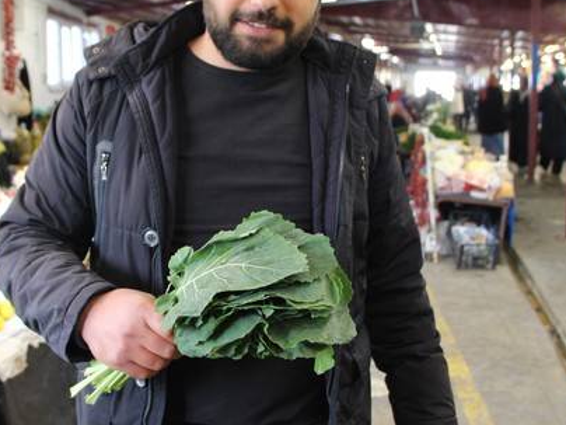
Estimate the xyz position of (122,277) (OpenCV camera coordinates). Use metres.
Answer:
(-0.33, 0.13, 1.46)

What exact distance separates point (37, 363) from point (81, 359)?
7.45 feet

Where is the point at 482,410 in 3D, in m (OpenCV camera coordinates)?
(1.20, 1.19, 4.60)

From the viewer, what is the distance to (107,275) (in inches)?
58.9

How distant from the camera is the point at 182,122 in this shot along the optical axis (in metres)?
1.51

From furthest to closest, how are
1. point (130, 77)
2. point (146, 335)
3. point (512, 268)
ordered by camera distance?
1. point (512, 268)
2. point (130, 77)
3. point (146, 335)

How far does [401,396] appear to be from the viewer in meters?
1.76

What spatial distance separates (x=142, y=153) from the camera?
1.44 metres

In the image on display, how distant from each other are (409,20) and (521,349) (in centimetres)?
1505

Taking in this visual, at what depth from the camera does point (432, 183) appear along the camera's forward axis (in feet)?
26.1

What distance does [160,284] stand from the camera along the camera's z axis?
4.67 feet

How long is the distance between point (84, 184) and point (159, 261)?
0.82ft

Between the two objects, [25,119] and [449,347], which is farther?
[25,119]

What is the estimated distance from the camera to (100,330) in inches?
49.8

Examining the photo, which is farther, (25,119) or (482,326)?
(25,119)

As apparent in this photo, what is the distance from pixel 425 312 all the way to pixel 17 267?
947mm

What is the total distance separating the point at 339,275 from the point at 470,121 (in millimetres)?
27768

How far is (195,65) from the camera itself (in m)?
1.57

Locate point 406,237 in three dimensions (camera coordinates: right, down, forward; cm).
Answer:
(29, 6, 175)

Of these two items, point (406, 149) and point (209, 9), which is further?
point (406, 149)

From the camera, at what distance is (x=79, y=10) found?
17294mm

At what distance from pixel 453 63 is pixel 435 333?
2263 inches

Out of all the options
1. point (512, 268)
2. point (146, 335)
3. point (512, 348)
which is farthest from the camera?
point (512, 268)
